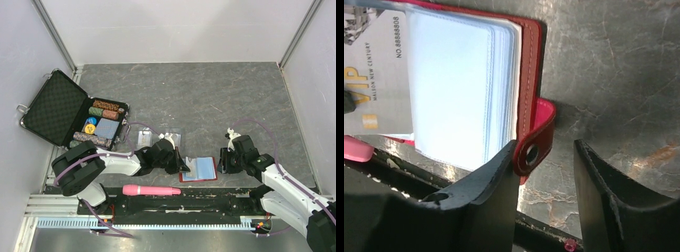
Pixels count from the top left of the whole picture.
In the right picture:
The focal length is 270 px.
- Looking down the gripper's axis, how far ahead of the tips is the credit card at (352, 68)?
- 4.4 cm
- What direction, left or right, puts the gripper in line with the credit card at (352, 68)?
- left
